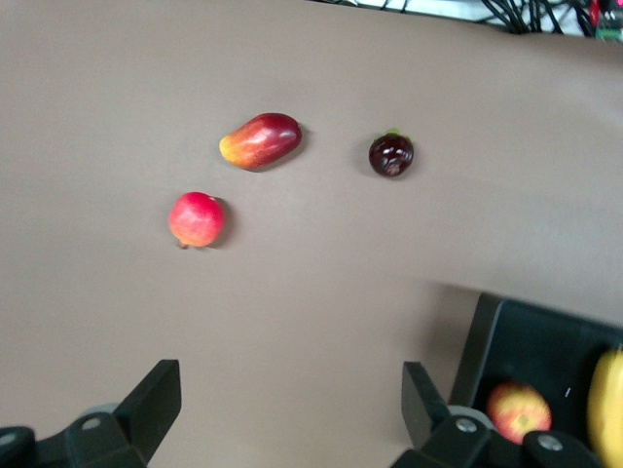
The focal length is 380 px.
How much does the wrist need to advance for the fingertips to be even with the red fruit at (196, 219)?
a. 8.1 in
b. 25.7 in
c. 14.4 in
c

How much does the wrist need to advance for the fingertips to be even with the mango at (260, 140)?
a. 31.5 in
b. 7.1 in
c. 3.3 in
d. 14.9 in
d

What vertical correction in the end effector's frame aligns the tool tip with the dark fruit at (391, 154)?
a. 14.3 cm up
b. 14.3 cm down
a

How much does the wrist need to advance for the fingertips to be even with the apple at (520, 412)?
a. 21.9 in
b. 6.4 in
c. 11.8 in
c

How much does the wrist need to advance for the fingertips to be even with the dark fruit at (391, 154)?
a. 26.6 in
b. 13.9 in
b

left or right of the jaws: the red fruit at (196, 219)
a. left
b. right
a

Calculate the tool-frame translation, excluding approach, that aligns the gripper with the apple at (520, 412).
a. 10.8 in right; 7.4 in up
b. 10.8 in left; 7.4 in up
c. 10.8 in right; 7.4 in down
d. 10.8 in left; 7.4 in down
c

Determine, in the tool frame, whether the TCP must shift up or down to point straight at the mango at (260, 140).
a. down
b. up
b

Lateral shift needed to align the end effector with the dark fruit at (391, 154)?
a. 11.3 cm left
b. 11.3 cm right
b

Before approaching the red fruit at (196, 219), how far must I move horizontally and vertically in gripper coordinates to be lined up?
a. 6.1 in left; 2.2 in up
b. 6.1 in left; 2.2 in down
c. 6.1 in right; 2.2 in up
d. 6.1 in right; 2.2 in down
a

